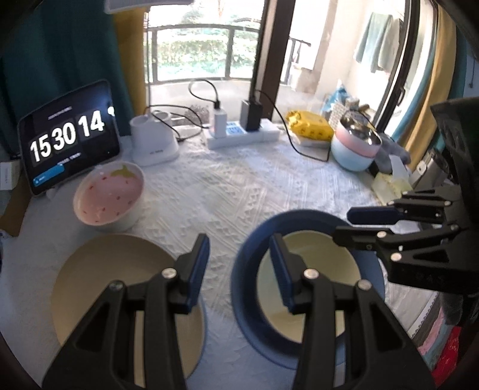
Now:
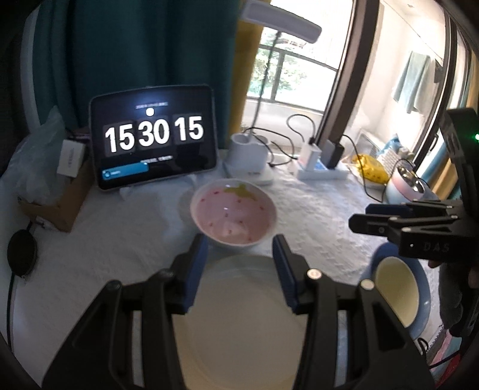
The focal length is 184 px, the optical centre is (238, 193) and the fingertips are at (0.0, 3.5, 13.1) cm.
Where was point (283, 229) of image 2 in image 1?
[175, 205]
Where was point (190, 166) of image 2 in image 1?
[99, 157]
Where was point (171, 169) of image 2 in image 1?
[83, 164]
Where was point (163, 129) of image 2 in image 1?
[70, 131]
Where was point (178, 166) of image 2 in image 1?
[88, 160]
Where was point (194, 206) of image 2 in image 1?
[79, 194]
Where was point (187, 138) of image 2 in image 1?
[90, 133]
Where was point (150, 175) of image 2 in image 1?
[68, 173]
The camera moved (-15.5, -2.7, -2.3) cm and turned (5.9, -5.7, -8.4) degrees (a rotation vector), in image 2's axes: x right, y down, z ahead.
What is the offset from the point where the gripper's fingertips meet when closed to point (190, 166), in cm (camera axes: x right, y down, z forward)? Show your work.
Same point in image 1: (99, 157)
Lens distortion: too large to triangulate
Depth ~ 34.7 cm
Right of the camera ~ -9.2 cm
Down from the camera ~ -5.3 cm
Offset = (right, down, depth) - fingertips = (-9.2, -5.3, 34.7) - (0.0, 3.5, 13.1) = (-9.2, -8.8, 21.6) cm
Between the fingers? no
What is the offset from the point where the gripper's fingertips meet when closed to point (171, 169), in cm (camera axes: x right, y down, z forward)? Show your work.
Same point in image 1: (83, 164)
Lens distortion: too large to triangulate
Depth ~ 33.0 cm
Right of the camera ~ -12.7 cm
Down from the camera ~ -4.6 cm
Offset = (right, down, depth) - fingertips = (-12.7, -4.6, 33.0) - (0.0, 3.5, 13.1) = (-12.7, -8.1, 19.9) cm
Between the fingers? no
